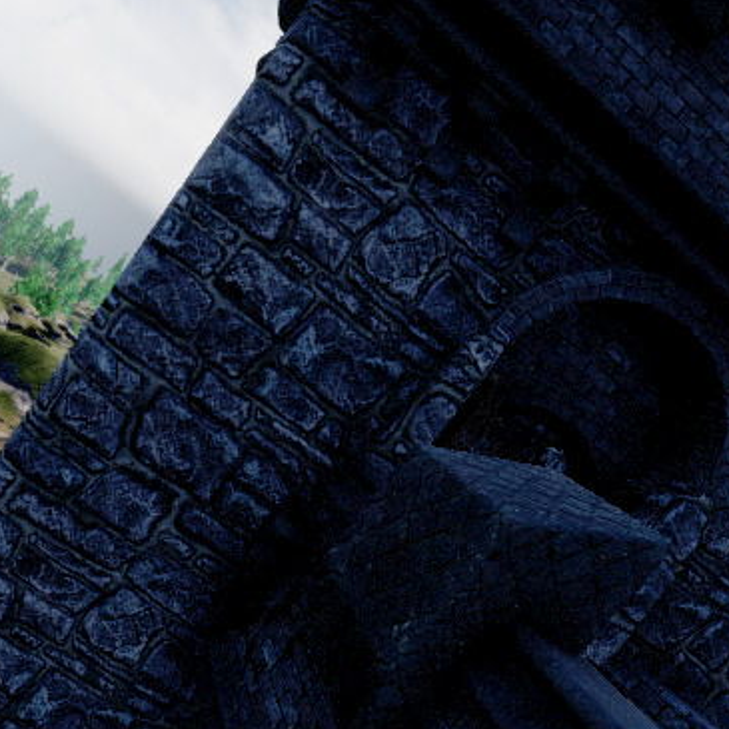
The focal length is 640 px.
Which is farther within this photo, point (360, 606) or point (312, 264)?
point (312, 264)

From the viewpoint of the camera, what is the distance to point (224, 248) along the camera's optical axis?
21.0 ft

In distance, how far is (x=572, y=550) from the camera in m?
3.92

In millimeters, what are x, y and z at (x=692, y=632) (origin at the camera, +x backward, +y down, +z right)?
(-7489, 3181, 3829)

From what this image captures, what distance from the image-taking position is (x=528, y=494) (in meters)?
4.36

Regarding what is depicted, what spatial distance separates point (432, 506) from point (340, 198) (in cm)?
347

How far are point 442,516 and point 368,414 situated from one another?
2.67m

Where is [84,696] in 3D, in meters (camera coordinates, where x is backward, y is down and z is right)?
(-6.44, 3.71, -3.14)

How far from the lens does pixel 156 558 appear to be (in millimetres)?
6479

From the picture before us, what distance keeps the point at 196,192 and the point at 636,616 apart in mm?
6540

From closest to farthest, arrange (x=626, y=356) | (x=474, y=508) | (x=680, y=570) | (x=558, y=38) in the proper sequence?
(x=474, y=508), (x=558, y=38), (x=680, y=570), (x=626, y=356)

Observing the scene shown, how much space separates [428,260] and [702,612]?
5184mm

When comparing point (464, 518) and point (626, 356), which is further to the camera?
point (626, 356)

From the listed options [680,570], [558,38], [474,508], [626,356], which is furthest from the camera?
[626,356]

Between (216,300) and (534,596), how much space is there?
4.13 m

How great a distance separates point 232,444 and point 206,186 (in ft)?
8.31

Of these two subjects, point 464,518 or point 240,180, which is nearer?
point 464,518

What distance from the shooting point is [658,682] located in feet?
23.7

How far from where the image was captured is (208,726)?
5.63 metres

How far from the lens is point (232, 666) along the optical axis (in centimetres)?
583

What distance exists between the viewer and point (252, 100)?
6469 millimetres

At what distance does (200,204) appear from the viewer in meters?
6.38

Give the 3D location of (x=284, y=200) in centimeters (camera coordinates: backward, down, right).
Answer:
(-647, -154, -81)
